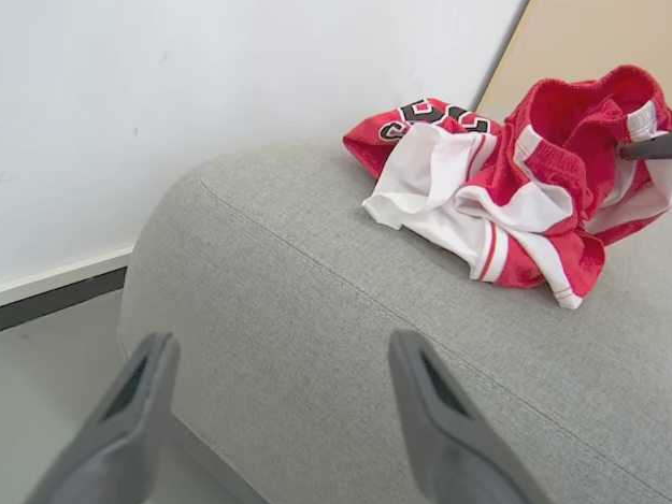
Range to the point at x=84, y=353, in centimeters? I'd say 65.7 cm.
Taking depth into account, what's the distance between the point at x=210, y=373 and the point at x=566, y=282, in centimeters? Straight line: 29.7 cm.
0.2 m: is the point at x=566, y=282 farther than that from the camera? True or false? true
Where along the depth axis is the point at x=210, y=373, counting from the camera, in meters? Roughly 0.451 m from the viewpoint.
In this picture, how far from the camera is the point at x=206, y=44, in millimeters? Around 707 mm.
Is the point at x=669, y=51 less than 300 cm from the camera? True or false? true
